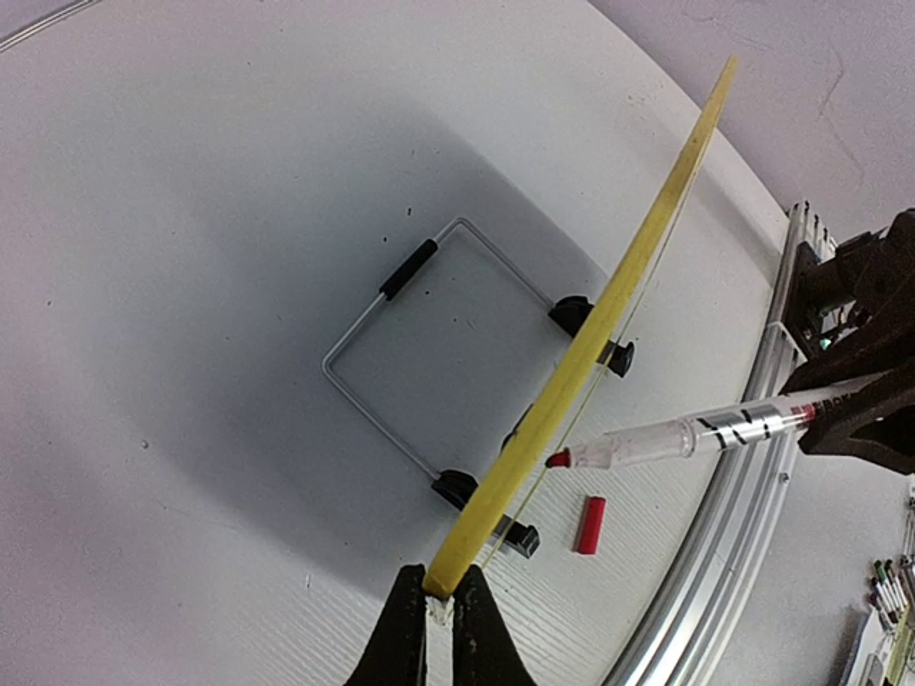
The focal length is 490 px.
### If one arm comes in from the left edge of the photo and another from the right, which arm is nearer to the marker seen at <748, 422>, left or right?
right

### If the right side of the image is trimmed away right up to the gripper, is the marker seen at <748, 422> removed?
yes

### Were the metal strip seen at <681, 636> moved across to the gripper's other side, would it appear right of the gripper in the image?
no

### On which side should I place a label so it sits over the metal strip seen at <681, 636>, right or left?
right

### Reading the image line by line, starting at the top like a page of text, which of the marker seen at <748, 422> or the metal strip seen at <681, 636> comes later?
the metal strip

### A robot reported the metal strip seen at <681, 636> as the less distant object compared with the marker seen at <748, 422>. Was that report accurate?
no

